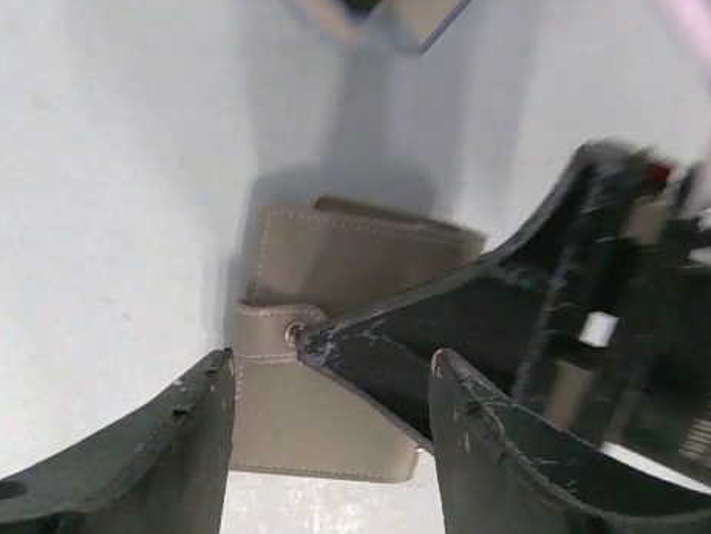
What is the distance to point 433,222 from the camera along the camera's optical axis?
0.866ft

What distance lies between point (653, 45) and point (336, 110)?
0.143 metres

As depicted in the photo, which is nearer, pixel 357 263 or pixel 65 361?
pixel 65 361

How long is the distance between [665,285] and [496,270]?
0.145 feet

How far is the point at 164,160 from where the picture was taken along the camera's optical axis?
214 mm

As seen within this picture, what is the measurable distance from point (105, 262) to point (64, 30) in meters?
0.072

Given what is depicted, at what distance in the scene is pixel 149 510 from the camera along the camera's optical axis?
0.081 metres

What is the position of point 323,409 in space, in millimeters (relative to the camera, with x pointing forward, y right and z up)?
(265, -13, -57)

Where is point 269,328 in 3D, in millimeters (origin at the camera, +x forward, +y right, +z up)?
(243, -32, -23)

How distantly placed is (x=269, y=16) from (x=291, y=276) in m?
0.090

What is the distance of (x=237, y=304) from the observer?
0.241 meters

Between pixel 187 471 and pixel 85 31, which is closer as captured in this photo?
pixel 187 471

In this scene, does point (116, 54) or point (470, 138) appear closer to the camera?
point (116, 54)

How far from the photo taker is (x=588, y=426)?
0.176 meters

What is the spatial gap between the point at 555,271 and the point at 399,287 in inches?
3.54

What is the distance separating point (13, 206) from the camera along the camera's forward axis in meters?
0.200

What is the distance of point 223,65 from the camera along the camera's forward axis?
0.696ft

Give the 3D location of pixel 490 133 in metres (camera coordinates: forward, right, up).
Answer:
(0.261, 0.052, 0.052)

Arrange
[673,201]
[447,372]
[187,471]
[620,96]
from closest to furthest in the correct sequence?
[187,471], [447,372], [673,201], [620,96]

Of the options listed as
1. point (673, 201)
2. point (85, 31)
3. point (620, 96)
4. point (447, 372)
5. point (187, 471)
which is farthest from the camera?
point (620, 96)

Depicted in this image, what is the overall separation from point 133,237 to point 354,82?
0.302 feet

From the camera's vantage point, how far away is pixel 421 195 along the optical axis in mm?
258

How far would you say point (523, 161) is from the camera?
0.892 ft
